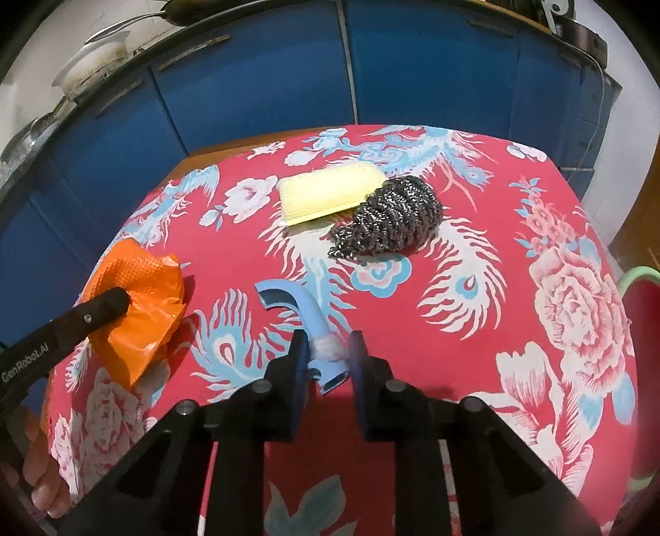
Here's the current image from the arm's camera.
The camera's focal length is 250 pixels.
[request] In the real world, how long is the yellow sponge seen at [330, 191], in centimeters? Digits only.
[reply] 8.2
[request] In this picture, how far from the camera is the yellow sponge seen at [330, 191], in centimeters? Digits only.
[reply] 17.9
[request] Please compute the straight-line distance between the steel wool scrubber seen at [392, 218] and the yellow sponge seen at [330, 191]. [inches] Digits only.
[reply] 2.4
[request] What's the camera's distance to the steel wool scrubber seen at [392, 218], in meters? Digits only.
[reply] 0.136
